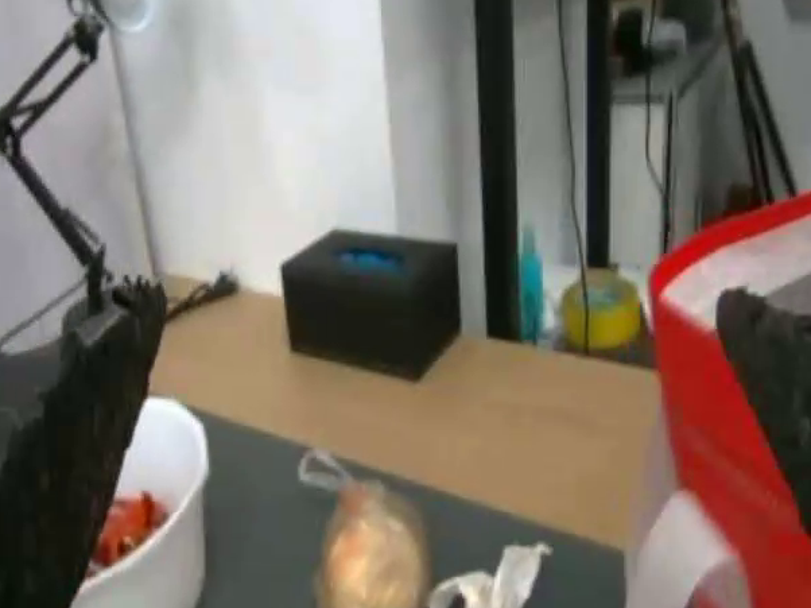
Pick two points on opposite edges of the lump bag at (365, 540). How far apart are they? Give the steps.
Actual size: about 8.1 cm
Endpoints: (322, 546), (426, 532)
Apparent size = sqrt((426 - 322)^2 + (546 - 532)^2) = 105 px
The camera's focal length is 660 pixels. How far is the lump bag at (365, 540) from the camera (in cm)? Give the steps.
Depth = focal length * actual size / apparent size = 660 * 8.1 / 105 = 50.9 cm
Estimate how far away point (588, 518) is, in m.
0.578
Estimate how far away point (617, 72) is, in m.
1.848
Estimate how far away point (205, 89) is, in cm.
102.9
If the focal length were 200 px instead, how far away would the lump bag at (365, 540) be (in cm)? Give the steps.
Depth = focal length * actual size / apparent size = 200 * 8.1 / 105 = 15.4 cm
